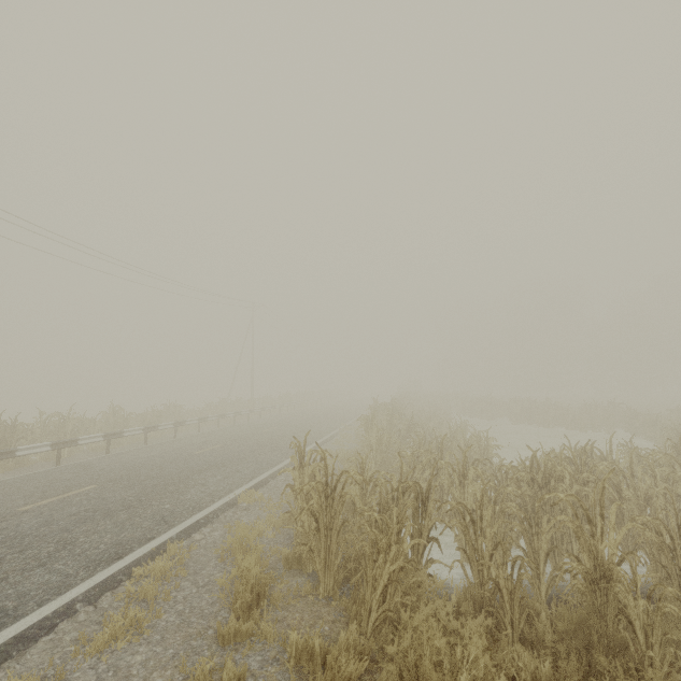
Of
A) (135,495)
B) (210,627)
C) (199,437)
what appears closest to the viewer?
(210,627)

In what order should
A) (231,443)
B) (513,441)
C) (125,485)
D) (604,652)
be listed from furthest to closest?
(513,441), (231,443), (125,485), (604,652)

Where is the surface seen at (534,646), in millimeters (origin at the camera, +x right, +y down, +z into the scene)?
(2153, 3402, 3811)

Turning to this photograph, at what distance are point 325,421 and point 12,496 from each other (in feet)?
55.8

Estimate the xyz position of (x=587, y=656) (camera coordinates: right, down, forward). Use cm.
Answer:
(257, 328, 355)

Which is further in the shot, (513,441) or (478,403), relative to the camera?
(478,403)

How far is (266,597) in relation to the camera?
441cm

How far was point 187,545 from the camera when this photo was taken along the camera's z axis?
6.08m

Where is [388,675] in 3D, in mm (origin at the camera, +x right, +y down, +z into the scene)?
(470, 3244, 3321)

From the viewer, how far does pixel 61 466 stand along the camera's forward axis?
11.4 metres

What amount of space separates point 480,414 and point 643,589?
24.4 meters

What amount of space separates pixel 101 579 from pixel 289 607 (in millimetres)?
2732

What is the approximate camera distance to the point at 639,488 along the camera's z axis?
6114 millimetres

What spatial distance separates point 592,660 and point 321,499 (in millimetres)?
3290

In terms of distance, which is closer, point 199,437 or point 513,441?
point 199,437

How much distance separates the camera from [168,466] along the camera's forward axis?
35.5 feet

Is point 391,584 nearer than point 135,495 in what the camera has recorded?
Yes

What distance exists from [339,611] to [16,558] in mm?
4974
